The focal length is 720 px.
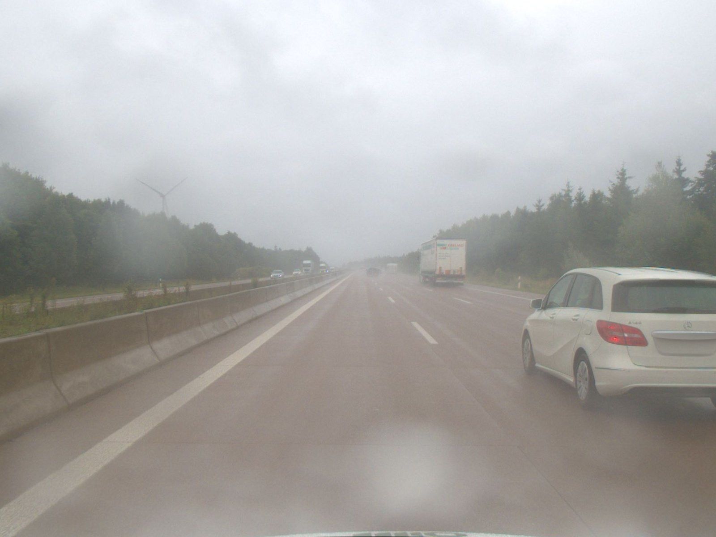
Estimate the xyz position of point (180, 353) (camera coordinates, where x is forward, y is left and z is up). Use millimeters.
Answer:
(12503, 3056, -1402)

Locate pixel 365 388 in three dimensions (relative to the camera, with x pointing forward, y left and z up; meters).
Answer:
(9.07, -0.10, -1.43)

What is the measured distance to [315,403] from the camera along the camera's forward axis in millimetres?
8112

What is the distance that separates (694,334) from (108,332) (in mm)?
6968

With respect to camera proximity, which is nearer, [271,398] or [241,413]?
[241,413]

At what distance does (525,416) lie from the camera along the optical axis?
7495 millimetres

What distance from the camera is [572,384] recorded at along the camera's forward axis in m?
8.45

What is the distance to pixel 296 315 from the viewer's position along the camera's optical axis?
2301cm

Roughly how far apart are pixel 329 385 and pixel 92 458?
13.4 feet

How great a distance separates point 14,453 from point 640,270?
588cm

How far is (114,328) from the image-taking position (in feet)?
31.1

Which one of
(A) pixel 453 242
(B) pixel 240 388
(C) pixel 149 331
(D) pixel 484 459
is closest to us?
(D) pixel 484 459

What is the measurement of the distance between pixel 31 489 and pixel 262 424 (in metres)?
2.39

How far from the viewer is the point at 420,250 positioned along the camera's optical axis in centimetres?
5996

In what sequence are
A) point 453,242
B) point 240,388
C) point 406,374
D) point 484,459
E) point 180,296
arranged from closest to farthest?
1. point 484,459
2. point 240,388
3. point 406,374
4. point 180,296
5. point 453,242

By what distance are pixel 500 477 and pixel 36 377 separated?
15.5 ft

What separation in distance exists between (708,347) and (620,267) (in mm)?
1676

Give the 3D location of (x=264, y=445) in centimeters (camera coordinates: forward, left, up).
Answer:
(623, 80, -145)

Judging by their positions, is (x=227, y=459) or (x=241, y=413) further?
(x=241, y=413)

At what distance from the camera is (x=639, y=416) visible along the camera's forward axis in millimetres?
5930

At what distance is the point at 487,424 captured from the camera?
23.0 ft

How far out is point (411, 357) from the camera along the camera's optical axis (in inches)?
485

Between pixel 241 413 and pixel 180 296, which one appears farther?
pixel 180 296
